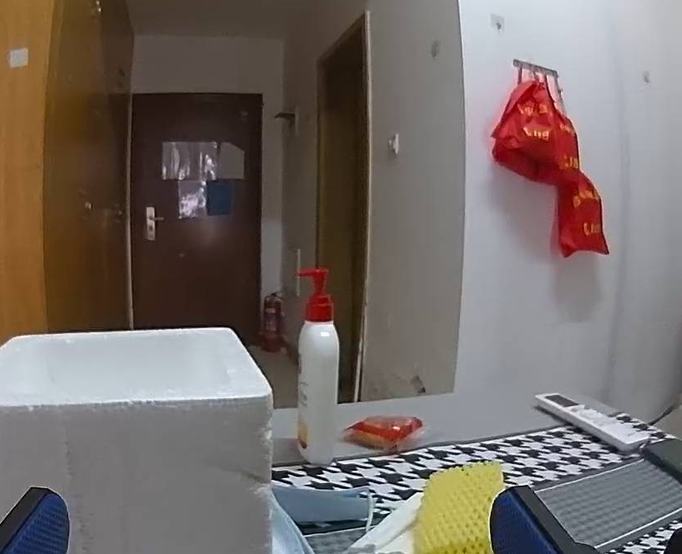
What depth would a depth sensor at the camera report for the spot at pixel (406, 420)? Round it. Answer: 0.6 metres
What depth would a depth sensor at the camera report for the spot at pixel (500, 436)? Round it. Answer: 0.6 metres
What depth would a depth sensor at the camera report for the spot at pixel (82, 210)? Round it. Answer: 1.9 metres
